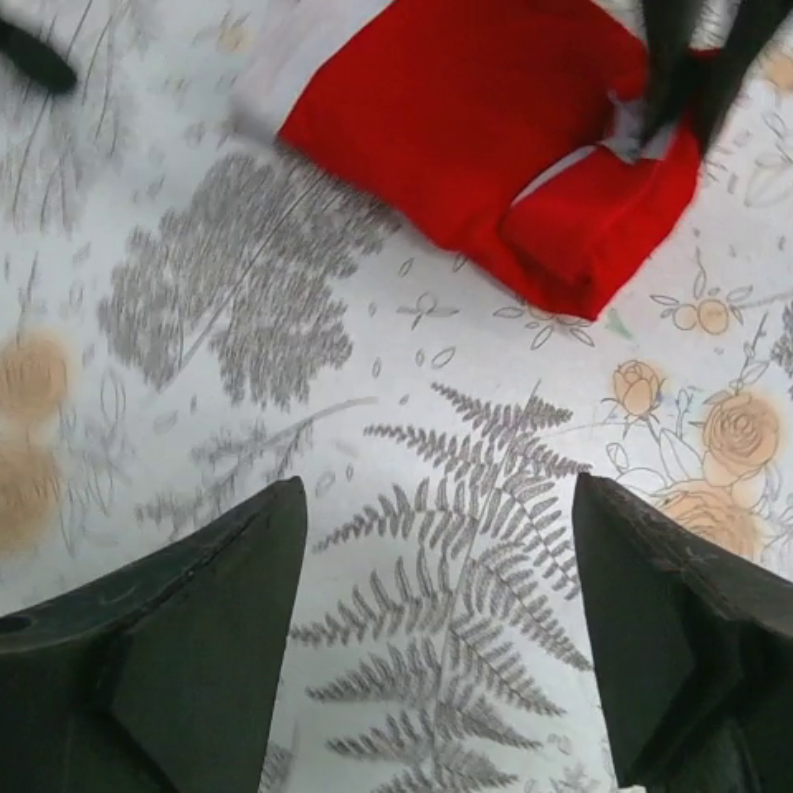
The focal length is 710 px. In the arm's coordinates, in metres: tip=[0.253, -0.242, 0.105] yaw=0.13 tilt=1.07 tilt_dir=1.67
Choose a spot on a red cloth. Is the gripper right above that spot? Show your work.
Red cloth: pixel (465, 91)
Spot straight below the gripper: (428, 513)
Gap right in the image ~ 0.012 m
Gap up in the image ~ 0.147 m
Image right, in the arm's axes = (cos(yaw), sin(yaw)) = (cos(0.13), sin(0.13)) = (0.992, 0.130)
Image up, in the arm's axes = (-sin(yaw), cos(yaw)) = (-0.130, 0.992)
Move = gap right * image right + gap up * image up = 0.012 * (0.992, 0.130) + 0.147 * (-0.130, 0.992) = (-0.007, 0.147) m
New position = tip + move = (0.253, -0.242) + (-0.007, 0.147) = (0.246, -0.095) m
Distance to move = sqrt((-0.007)**2 + 0.147**2) = 0.147 m
Lined up (within 0.02 m)? 0.147 >= 0.02, so no
